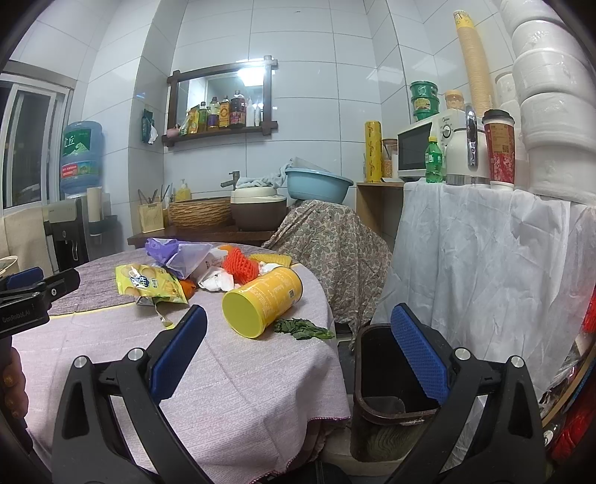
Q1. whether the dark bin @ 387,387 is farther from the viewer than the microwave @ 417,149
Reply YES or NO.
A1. NO

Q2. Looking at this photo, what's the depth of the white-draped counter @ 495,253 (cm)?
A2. approx. 33.4 centimetres

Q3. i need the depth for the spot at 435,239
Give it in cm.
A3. approx. 56.8 centimetres

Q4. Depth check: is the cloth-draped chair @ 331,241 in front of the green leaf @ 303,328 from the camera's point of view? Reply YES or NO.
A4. NO

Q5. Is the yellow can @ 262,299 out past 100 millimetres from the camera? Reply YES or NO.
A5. YES

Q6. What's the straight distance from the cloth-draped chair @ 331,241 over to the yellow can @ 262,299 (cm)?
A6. approx. 72.4 centimetres

